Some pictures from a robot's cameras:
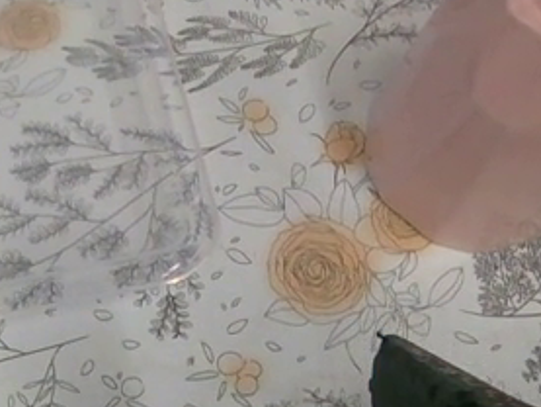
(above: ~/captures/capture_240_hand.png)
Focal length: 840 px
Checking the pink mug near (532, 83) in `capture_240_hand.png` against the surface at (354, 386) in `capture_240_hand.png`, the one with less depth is the pink mug near (532, 83) in `capture_240_hand.png`.
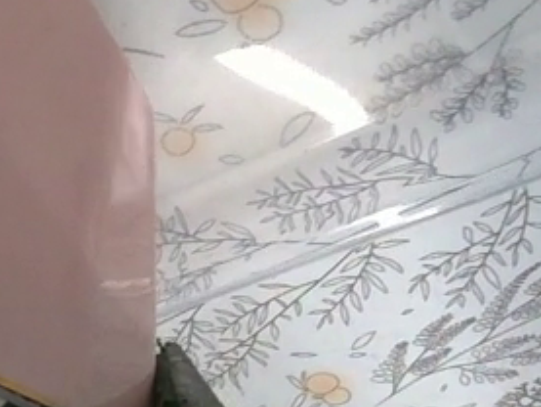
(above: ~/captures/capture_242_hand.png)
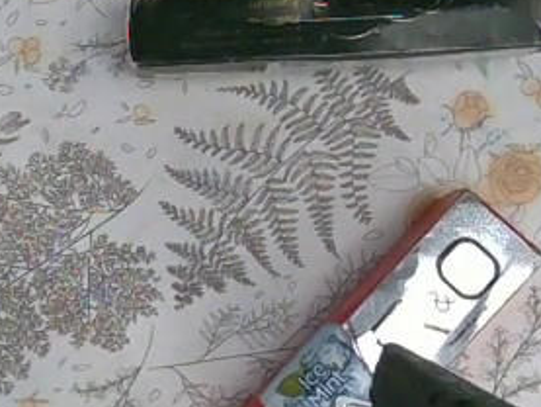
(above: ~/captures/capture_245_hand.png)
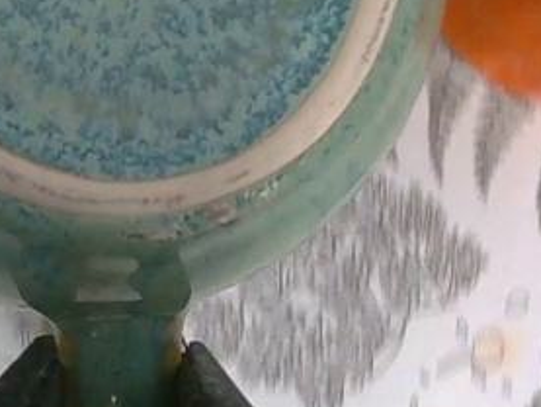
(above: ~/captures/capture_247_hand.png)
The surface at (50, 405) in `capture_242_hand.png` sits 95 millimeters from the camera.
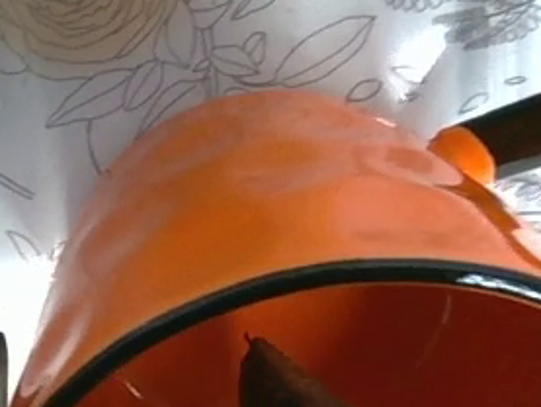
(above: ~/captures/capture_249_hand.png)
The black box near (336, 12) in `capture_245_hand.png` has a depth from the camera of 385 millimeters.
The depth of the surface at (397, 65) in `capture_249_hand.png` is 166 millimeters.
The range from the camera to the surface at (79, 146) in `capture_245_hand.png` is 415 millimeters.
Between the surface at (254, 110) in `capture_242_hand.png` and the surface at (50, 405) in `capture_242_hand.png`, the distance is 125 millimeters.
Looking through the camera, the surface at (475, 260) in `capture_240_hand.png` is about 341 millimeters away.
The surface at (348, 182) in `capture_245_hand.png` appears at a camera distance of 427 millimeters.
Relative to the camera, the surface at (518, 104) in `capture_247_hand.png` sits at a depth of 219 millimeters.
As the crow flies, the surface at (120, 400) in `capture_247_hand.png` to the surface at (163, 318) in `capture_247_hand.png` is 14 millimeters.
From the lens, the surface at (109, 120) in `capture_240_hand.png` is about 341 millimeters away.
